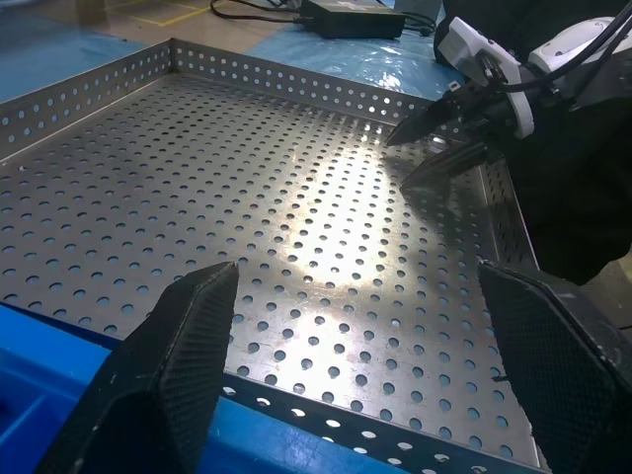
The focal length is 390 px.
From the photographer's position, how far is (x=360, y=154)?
1.283ft

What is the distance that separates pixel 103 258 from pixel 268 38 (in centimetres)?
55.5

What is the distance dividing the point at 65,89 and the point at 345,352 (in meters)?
0.33

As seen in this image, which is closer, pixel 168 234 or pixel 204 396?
pixel 204 396

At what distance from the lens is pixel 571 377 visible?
0.07 meters

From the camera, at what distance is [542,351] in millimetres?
74

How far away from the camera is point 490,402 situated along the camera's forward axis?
0.20 meters

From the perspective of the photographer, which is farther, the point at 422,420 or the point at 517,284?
the point at 422,420

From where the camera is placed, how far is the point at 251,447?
110 mm

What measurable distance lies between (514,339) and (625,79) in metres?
0.31

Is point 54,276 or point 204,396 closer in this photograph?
point 204,396

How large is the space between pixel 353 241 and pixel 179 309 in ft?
0.70

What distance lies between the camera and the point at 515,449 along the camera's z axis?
17.7cm

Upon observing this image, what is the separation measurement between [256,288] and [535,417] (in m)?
0.18

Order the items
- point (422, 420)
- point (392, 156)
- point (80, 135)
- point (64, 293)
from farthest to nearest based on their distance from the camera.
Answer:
point (392, 156) > point (80, 135) > point (64, 293) > point (422, 420)

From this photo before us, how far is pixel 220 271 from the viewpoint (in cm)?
9.6

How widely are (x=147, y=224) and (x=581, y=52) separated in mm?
329

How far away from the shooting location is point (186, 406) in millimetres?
69

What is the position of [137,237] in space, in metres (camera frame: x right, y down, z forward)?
(-0.117, -0.001, 0.254)

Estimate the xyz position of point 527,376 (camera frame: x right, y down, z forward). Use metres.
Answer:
(0.043, 0.028, 0.079)

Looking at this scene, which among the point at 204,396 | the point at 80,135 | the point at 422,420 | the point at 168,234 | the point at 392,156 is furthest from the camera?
the point at 392,156

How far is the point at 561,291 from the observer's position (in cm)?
7.5

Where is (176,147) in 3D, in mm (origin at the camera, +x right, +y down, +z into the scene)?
(-126, -83, 350)
